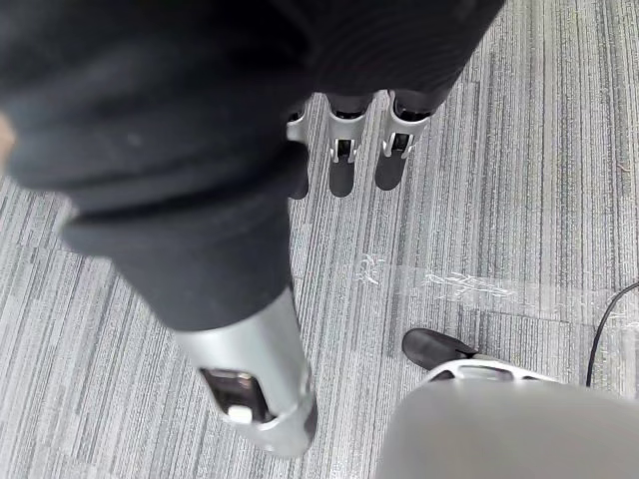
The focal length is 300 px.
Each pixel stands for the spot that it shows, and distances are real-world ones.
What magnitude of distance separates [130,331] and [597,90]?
110.5cm

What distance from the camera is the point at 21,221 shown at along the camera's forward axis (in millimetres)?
990

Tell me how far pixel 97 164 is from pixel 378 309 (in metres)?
0.577

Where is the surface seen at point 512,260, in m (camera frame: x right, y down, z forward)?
(0.356, 0.018, 0.532)

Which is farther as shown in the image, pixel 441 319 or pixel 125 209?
pixel 441 319

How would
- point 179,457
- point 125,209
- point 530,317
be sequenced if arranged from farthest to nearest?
1. point 179,457
2. point 530,317
3. point 125,209

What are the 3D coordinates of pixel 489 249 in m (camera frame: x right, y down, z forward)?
(0.324, -0.001, 0.546)

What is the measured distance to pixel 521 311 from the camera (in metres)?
0.514

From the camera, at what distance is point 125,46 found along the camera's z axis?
0.034 meters

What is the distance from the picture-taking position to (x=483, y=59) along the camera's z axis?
621 millimetres

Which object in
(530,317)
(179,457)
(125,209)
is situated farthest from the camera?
(179,457)

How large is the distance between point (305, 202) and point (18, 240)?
38.59 inches

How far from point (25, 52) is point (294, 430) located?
75 mm

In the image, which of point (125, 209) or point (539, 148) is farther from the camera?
point (539, 148)

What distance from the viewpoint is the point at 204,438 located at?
0.625m

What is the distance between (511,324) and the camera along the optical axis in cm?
51.4

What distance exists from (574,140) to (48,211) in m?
1.370

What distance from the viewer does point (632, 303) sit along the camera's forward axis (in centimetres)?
47.3

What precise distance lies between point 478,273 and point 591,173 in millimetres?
261

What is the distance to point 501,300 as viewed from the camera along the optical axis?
0.526 metres

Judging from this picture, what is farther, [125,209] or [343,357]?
[343,357]

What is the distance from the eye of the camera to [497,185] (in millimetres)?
563

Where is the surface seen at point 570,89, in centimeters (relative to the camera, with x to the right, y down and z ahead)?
(49.0, -30.4, 56.2)
